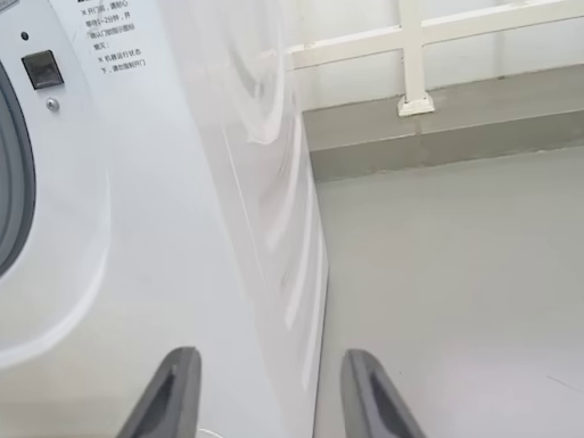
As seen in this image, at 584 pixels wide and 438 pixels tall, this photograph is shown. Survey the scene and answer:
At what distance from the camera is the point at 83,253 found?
42.5cm

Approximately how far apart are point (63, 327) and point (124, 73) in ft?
0.77

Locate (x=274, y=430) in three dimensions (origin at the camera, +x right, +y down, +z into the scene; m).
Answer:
(-0.015, 0.191, 0.486)

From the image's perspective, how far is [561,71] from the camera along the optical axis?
1255 mm

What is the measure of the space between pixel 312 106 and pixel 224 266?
0.93m

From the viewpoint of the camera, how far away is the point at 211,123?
38.0cm

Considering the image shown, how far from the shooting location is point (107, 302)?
430 millimetres

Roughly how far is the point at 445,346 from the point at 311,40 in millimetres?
738

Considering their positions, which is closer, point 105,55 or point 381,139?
point 105,55

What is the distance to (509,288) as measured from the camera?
2.563ft

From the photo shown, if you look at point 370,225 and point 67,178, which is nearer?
point 67,178

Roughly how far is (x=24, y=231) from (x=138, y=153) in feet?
0.45

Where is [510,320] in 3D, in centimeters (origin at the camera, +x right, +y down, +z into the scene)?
(27.9, 13.2, 72.3)

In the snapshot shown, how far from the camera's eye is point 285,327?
52.5 centimetres

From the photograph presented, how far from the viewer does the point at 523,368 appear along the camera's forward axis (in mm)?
649

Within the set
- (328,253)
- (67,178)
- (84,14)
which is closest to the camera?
(84,14)

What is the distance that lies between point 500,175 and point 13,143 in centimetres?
89.3

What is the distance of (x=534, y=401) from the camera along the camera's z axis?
604mm

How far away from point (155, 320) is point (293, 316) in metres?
0.18

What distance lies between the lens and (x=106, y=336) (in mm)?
448

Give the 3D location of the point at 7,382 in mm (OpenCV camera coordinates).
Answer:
(-268, 154, 493)

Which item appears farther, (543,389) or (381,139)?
(381,139)

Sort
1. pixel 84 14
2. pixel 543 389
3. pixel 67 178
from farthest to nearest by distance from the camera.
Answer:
pixel 543 389, pixel 67 178, pixel 84 14
